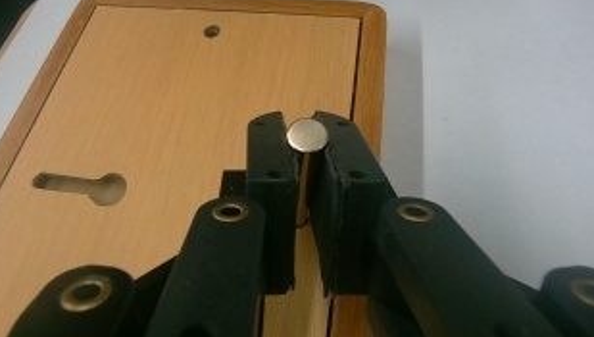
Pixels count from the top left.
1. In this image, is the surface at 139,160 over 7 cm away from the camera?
Yes
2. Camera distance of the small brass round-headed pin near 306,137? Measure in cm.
9 cm
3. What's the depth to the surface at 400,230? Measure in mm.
68 mm
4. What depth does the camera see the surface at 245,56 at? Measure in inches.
6 in
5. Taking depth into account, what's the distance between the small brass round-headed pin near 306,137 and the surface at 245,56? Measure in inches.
3 in
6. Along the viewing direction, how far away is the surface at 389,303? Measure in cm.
7 cm
